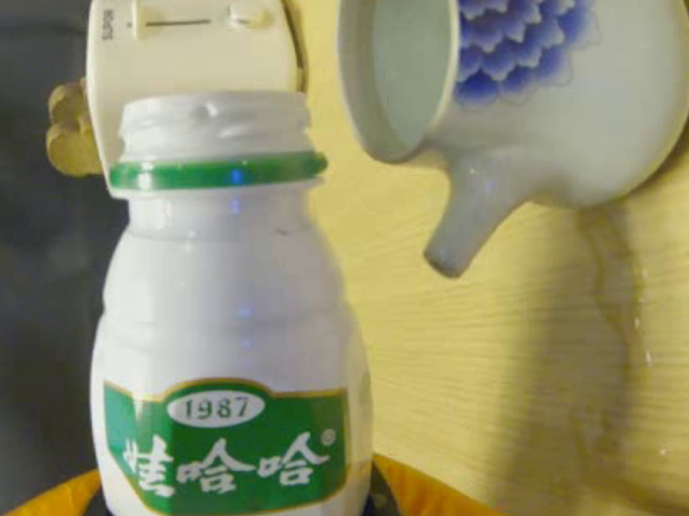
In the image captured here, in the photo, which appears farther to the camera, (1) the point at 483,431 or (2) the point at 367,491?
(1) the point at 483,431

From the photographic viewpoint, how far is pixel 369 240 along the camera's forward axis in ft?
1.067

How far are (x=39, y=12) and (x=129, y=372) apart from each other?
668 mm

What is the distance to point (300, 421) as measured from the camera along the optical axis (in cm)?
9.0

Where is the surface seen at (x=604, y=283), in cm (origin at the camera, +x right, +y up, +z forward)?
(8.1, -1.0, 15.3)

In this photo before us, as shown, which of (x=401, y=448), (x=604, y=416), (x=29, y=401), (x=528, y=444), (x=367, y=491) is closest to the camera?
(x=367, y=491)

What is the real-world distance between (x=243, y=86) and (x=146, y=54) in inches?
2.89

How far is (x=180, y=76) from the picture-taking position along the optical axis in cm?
34.0

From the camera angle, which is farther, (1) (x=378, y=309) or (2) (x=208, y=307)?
(1) (x=378, y=309)

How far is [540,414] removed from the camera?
18.1 cm

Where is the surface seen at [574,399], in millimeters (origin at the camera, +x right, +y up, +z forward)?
(79, -53, 165)

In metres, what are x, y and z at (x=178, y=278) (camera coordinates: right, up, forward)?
(-0.027, -0.004, 0.086)

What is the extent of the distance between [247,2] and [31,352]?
41.3cm

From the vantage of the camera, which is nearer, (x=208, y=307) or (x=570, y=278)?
(x=208, y=307)

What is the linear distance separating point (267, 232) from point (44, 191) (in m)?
0.507

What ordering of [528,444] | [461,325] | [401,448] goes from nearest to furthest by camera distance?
[528,444]
[461,325]
[401,448]

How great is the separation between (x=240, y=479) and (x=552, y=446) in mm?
131

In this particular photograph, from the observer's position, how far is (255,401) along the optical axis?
0.284 feet

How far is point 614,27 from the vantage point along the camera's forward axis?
0.295 feet

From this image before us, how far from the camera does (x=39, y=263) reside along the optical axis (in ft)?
1.574

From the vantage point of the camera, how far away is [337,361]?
0.097 m

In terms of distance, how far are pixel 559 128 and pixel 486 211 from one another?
2.6 centimetres

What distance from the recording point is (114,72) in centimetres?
32.4
